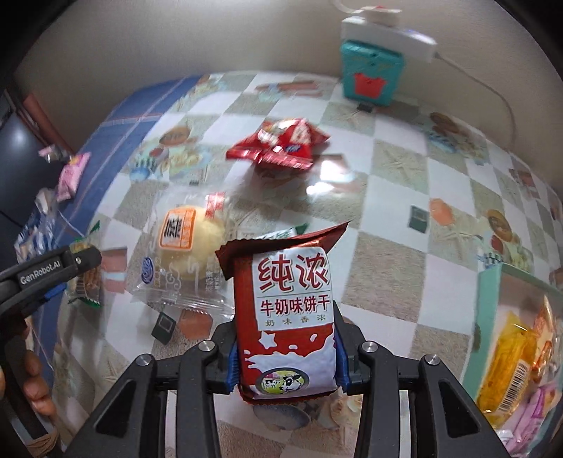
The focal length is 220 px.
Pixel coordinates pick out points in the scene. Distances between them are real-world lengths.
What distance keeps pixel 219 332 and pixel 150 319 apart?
112mm

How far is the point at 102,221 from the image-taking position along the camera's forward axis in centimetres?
19.9

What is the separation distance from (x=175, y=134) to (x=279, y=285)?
0.894ft

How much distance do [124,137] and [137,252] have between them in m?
0.253

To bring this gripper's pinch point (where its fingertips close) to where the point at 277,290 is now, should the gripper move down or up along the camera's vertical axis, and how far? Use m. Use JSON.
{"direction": "up", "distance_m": 0.021}

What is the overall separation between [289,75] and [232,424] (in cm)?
44.6

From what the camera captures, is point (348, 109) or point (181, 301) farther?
point (348, 109)

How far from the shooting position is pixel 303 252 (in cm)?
8.4

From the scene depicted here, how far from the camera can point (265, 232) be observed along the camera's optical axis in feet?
0.575

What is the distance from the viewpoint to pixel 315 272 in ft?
0.271

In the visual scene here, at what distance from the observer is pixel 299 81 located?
0.861ft

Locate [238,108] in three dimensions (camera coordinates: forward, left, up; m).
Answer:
(0.246, 0.064, 0.190)

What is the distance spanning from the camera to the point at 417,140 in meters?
0.205

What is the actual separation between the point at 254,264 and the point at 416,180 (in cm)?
19.2

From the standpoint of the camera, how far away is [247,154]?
0.531ft

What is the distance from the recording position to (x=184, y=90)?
290 mm

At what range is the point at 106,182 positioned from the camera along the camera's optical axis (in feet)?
0.735

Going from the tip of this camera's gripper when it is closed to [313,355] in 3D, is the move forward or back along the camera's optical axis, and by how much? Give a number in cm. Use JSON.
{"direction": "back", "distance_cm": 5.3}

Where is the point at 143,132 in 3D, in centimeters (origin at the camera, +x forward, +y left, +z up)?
(25.5, 22.8, 18.5)

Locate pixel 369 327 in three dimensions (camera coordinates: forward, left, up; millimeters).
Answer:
(143, -62, -57)

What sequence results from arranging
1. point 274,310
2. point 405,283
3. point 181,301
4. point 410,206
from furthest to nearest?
point 410,206
point 405,283
point 181,301
point 274,310

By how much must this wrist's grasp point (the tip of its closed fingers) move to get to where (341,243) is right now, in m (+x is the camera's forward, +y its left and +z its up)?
(0.038, -0.043, 0.040)

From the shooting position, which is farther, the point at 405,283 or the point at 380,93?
the point at 380,93

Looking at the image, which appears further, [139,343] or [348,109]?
[348,109]

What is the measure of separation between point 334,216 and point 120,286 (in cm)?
21.3

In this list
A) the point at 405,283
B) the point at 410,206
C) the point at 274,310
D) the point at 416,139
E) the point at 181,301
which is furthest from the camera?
the point at 416,139

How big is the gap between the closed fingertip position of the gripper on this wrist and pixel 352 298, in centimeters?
5.3
